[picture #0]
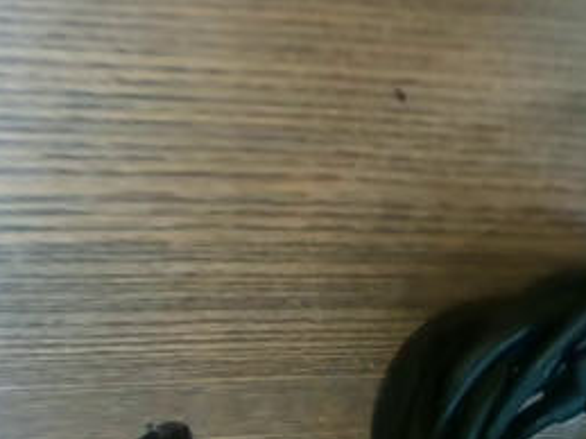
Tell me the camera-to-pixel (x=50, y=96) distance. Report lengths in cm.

Around 15.7 cm

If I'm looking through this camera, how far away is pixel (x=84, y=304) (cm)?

Around 16.8 cm

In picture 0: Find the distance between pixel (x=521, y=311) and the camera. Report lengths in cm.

Around 14.9 cm

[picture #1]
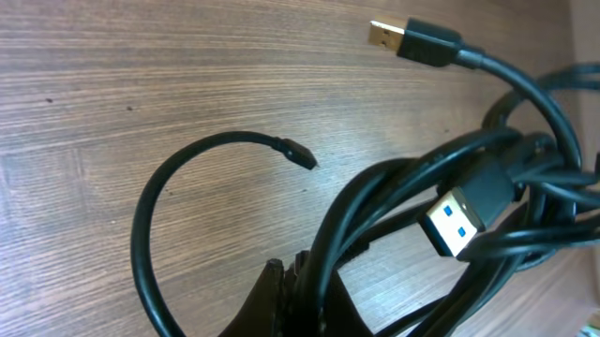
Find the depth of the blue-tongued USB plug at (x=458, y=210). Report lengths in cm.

Around 10.5 cm

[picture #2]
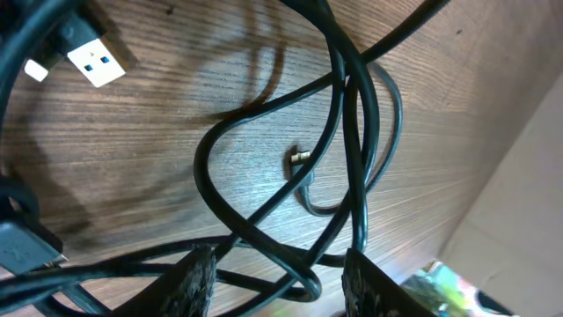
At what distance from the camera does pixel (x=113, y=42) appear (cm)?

Around 9.8 cm

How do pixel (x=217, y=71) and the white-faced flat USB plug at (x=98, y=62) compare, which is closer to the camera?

The white-faced flat USB plug at (x=98, y=62)

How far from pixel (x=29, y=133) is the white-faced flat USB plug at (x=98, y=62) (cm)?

Around 3.4 cm

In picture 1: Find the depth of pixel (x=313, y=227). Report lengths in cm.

Around 28.6 cm

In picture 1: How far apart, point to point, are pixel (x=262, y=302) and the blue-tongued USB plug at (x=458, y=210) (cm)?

Around 7.6 cm

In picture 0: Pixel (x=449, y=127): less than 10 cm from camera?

No

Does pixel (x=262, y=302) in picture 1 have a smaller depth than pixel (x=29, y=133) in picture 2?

Yes

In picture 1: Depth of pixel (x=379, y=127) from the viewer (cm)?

Around 33.6 cm

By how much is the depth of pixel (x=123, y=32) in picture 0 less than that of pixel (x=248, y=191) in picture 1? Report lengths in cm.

9.9 cm

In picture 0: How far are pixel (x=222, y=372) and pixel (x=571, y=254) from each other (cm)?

Around 8.7 cm

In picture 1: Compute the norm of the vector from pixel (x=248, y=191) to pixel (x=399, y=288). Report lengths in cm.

Around 21.5 cm

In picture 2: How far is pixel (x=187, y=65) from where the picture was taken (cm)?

Around 11.7 cm

